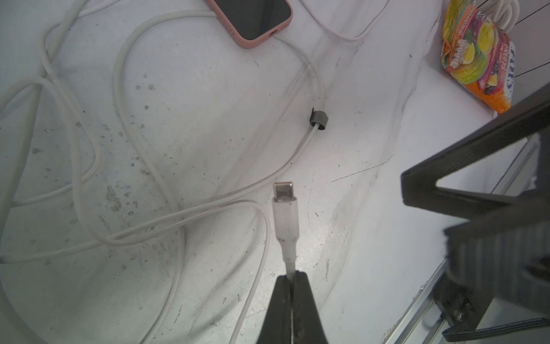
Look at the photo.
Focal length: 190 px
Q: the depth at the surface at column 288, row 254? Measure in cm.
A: 9.4 cm
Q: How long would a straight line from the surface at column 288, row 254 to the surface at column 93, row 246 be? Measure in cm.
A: 15.7 cm
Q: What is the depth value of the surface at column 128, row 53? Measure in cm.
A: 16.5 cm
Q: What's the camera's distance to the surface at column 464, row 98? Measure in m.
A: 0.289 m
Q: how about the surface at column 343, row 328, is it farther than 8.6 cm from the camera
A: yes
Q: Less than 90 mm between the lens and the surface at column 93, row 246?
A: no
